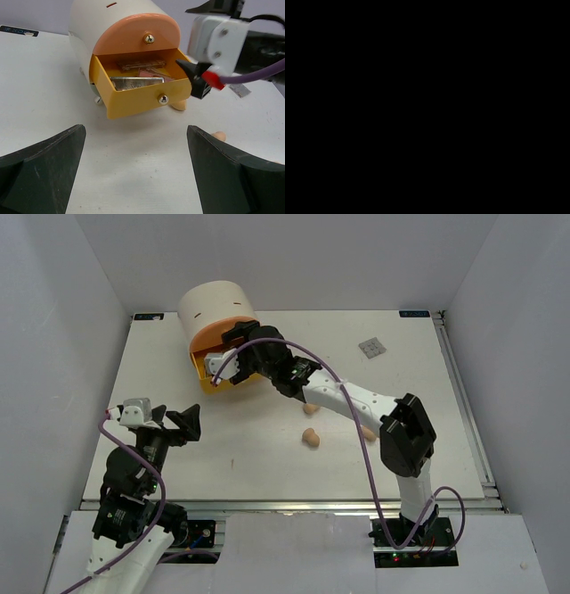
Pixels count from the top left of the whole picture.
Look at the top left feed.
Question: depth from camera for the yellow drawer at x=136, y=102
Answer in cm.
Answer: 36.2 centimetres, roughly.

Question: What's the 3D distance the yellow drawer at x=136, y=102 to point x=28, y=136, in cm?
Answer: Roughly 24.7 centimetres.

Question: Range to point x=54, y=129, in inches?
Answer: Around 16.8 inches.

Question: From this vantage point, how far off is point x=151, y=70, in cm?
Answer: Looks like 48.6 centimetres.

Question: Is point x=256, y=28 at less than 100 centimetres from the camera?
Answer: Yes

